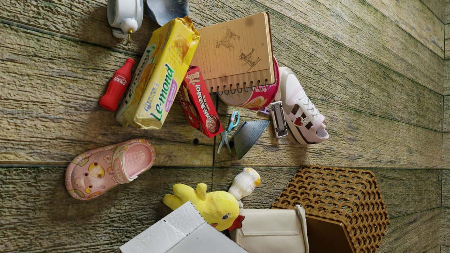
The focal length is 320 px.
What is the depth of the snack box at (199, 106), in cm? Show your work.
Edges: (188, 67), (216, 135)
Actual size across the line of sight ≈ 16.7 cm
Size in the image = √((216 - 188)² + (135 - 67)²) = 74 px
Depth = focal length · actual size / size in the image = 320 · 16.7 / 74 = 72.2 cm
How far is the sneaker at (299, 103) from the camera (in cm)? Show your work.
Edges: (279, 67), (318, 143)
Actual size across the line of sight ≈ 27.6 cm
Size in the image = √((318 - 279)² + (143 - 67)²) = 85 px
Depth = focal length · actual size / size in the image = 320 · 27.6 / 85 = 103.9 cm
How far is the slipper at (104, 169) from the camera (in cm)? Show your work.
Edges: (65, 186), (153, 146)
Actual size across the line of sight ≈ 19.6 cm
Size in the image = √((153 - 65)² + (186 - 146)²) = 97 px
Depth = focal length · actual size / size in the image = 320 · 19.6 / 97 = 64.7 cm
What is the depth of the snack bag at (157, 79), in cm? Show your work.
Edges: (185, 17), (136, 127)
Actual size across the line of sight ≈ 24.5 cm
Size in the image = √((185 - 136)² + (127 - 17)²) = 120 px
Depth = focal length · actual size / size in the image = 320 · 24.5 / 120 = 65.3 cm
